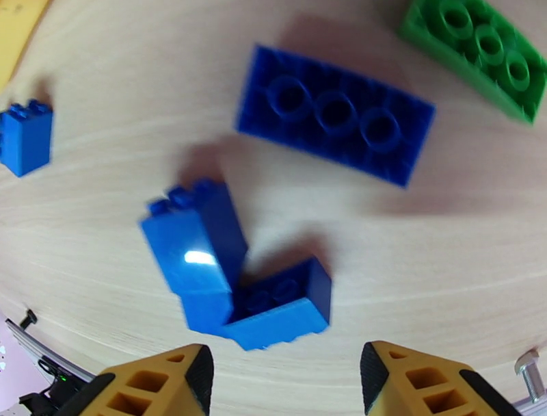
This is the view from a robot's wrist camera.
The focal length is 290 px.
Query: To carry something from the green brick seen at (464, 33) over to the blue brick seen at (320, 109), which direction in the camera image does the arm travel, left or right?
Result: left
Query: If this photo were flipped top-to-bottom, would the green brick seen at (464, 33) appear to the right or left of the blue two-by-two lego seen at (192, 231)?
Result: right
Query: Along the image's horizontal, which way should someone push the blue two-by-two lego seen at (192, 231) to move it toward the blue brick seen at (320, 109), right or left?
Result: right
